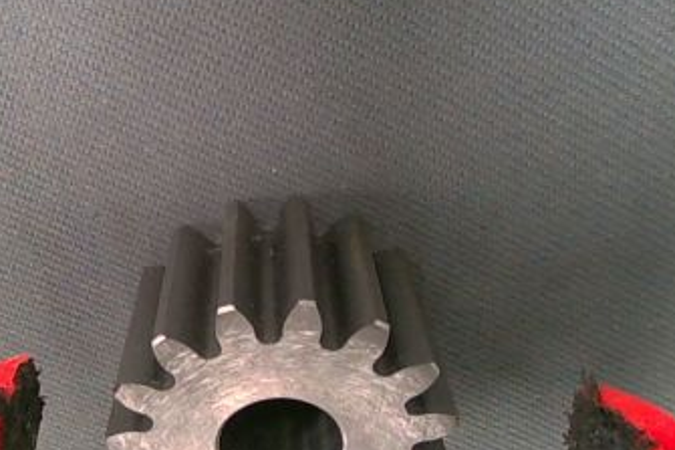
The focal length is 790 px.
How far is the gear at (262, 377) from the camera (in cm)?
9.6
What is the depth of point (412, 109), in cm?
10.3
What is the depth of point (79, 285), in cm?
11.7
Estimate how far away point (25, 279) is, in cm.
11.7
